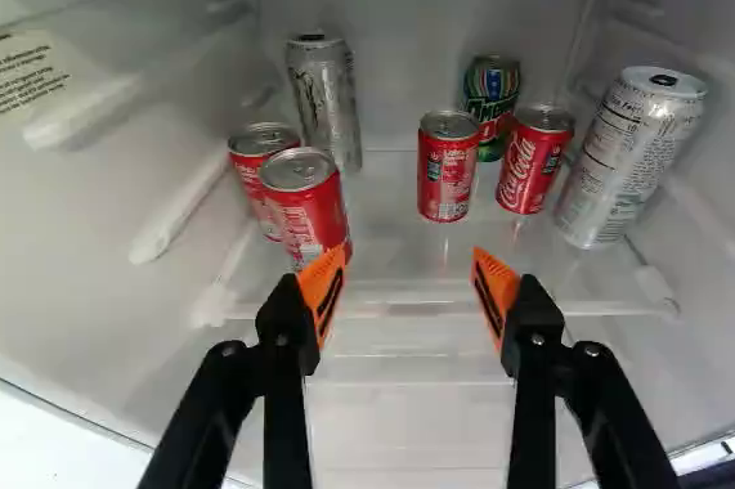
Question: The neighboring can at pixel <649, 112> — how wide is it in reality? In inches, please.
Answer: about 2.5 in

